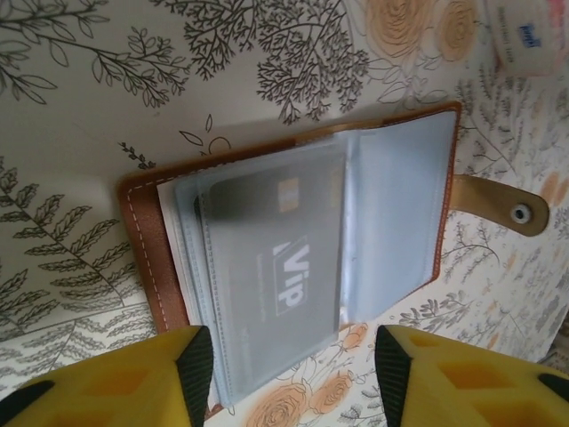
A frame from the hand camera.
Drawing a vertical line through the small pale card at (524, 36), how many of the grey VIP card at (276, 258) and the small pale card at (524, 36) lie strictly to its left in the picture: one or none?
One
If the small pale card at (524, 36) were shoved sideways into the grey VIP card at (276, 258), which side of the small pale card at (524, 36) would take the hit, right or left, as the camera sees it?
Left
Picture a shutter sliding down over the image from the top. Which gets covered first: the small pale card at (524, 36) or the grey VIP card at (276, 258)?
The small pale card
Which of the small pale card at (524, 36) or the grey VIP card at (276, 258) leaves more empty space between itself and the top of the image?
The grey VIP card
